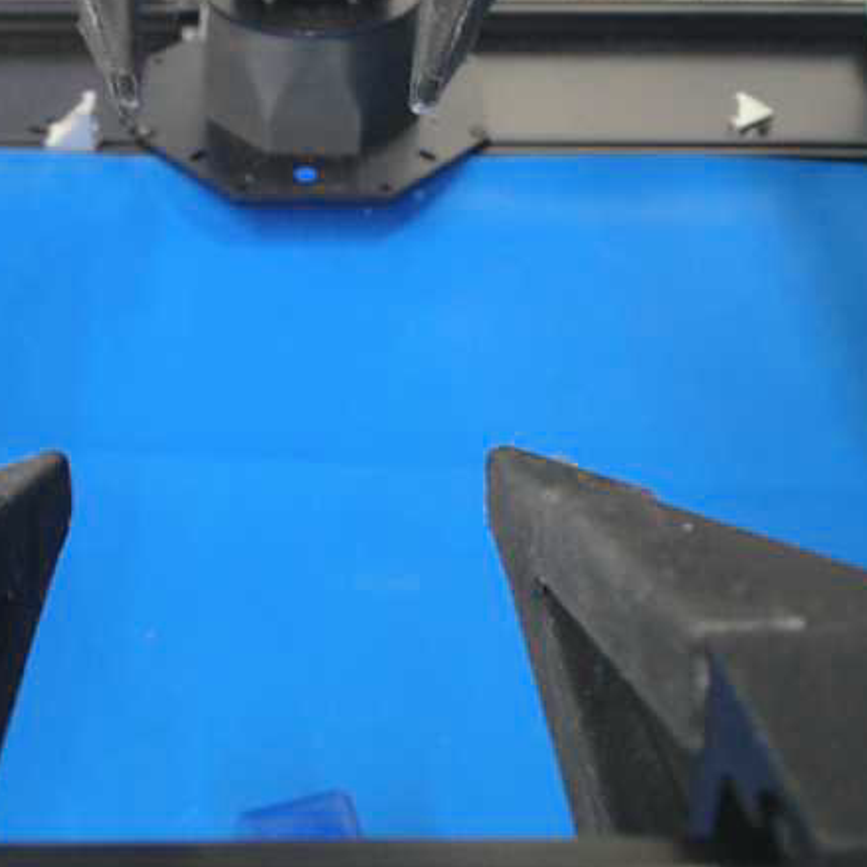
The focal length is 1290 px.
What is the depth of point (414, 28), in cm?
68.2
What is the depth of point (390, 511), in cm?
55.6
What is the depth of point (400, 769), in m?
0.47
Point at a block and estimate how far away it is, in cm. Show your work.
Pixel: (303, 818)
Edge pixels: (239, 817), (356, 814)
Apparent size = √((356 − 239)² + (817 − 814)²) = 117 px
Real size ≈ 3.8 cm
Distance = focal length × real size / apparent size = 1290 × 3.8 / 117 = 41.9 cm
